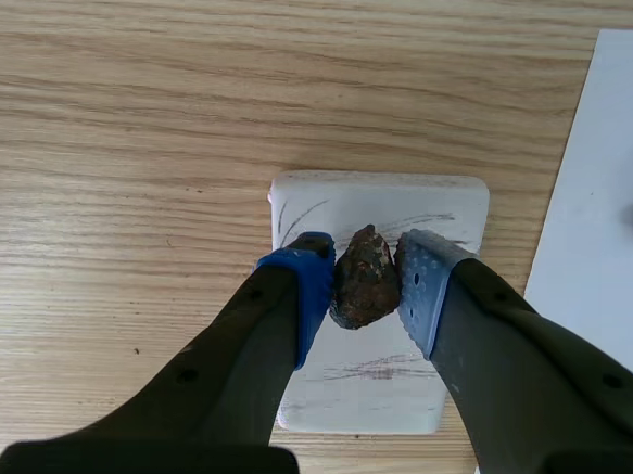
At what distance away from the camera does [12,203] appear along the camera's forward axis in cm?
13.8

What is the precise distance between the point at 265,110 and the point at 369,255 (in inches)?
2.07

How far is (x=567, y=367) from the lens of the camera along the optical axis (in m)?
0.07

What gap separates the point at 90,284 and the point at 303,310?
84mm

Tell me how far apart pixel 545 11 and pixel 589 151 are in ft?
0.14

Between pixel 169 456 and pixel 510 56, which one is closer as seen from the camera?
pixel 169 456

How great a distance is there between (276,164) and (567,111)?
8.7 centimetres

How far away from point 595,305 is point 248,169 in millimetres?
132

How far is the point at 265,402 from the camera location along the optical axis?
0.315 feet

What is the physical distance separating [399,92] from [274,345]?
0.08 metres

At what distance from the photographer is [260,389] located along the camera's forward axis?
0.300ft

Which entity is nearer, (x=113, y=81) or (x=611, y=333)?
(x=113, y=81)

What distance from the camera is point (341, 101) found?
0.12 m

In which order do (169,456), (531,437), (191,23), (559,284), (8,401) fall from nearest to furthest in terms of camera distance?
(169,456)
(531,437)
(191,23)
(559,284)
(8,401)

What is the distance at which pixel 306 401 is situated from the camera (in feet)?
0.51

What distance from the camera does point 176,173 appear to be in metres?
0.13

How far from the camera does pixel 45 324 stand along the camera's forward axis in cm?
15.9

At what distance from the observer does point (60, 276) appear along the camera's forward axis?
0.491 ft

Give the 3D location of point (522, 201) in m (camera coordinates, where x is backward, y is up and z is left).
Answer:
(-0.134, 0.011, -0.066)

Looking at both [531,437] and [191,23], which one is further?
[191,23]

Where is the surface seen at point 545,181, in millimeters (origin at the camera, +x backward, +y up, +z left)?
(-131, 17, -72)

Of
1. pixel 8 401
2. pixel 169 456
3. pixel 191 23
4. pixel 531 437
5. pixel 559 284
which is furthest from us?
pixel 8 401

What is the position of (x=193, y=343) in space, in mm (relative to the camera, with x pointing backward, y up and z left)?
(-83, -21, 24)
